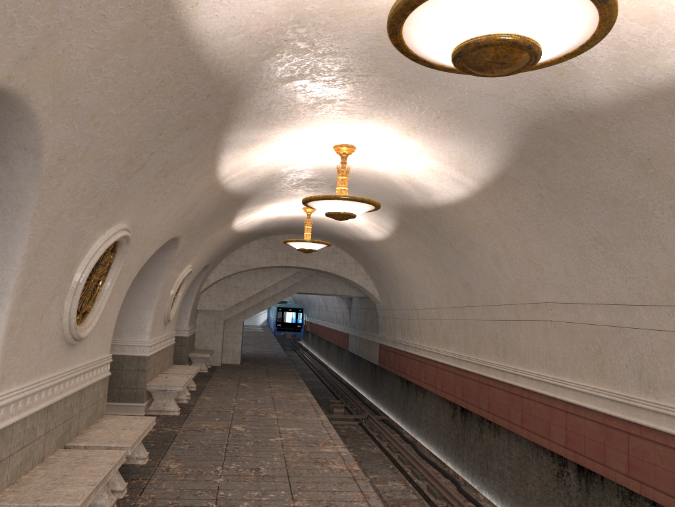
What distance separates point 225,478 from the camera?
6496 mm

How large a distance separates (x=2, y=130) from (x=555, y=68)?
12.2 ft

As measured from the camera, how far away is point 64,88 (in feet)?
10.0

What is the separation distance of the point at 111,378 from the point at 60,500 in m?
5.92

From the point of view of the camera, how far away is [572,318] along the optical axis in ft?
22.8

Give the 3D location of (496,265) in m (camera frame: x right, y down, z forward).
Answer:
(2.31, 0.17, 8.51)

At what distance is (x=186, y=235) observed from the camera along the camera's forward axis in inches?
359

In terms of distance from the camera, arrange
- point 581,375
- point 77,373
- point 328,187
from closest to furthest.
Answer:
point 77,373
point 581,375
point 328,187

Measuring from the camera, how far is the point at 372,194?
390 inches

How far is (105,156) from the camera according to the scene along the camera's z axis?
417cm

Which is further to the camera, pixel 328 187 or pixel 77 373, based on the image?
pixel 328 187

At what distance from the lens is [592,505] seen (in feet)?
21.9

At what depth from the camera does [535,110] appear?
5.06m

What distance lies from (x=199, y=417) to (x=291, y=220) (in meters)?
5.65

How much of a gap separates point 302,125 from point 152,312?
5020mm

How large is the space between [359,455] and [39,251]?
32.0 ft

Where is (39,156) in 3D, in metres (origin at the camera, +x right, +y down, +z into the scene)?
(-1.72, -0.56, 3.38)

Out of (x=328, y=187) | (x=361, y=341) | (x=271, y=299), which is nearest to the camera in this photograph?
(x=328, y=187)

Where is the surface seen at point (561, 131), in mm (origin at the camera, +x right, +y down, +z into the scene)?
(1962, -1069, 5111)

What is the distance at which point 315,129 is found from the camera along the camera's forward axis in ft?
21.9

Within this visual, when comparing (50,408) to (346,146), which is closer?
(50,408)

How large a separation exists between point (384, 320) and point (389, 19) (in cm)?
1488

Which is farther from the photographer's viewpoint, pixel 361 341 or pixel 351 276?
pixel 361 341
